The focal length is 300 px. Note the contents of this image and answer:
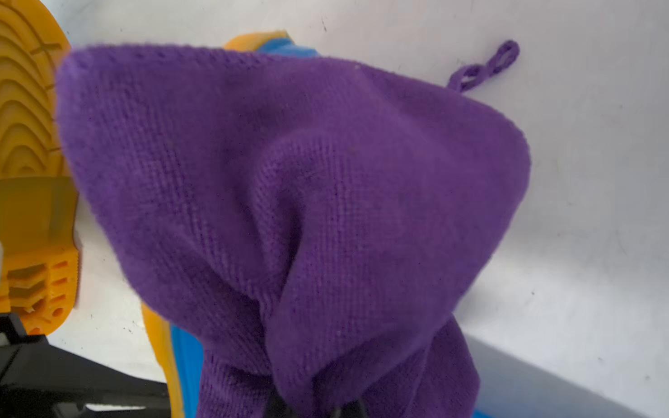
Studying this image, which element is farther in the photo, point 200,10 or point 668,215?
point 200,10

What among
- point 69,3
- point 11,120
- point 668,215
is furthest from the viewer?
point 69,3

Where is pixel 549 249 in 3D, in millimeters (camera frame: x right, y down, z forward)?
(89, 15, 133)

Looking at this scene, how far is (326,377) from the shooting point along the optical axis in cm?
7.2

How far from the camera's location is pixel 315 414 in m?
0.073

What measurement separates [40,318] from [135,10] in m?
0.228

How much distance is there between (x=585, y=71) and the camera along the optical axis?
12.3 centimetres

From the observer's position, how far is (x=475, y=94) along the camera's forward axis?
13.5 centimetres

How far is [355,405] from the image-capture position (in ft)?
0.238

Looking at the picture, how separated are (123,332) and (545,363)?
0.271 m

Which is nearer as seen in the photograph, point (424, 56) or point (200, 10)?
point (424, 56)

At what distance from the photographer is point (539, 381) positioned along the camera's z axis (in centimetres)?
13.9

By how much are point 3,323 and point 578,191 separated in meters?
0.263

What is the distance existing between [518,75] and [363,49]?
69 mm

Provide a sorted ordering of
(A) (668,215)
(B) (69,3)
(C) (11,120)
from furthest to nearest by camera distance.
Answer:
(B) (69,3) → (C) (11,120) → (A) (668,215)

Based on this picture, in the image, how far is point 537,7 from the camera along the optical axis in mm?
126

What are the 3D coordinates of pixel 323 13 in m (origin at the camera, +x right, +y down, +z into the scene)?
(-0.006, -0.095, 0.154)

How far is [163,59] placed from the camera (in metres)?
0.056

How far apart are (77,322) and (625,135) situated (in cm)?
37.0

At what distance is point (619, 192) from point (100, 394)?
0.228 metres

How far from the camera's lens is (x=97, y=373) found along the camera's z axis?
0.133 meters

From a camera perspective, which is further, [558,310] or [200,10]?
[200,10]

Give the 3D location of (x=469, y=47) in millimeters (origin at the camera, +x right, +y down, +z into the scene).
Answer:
(59, -66, 135)
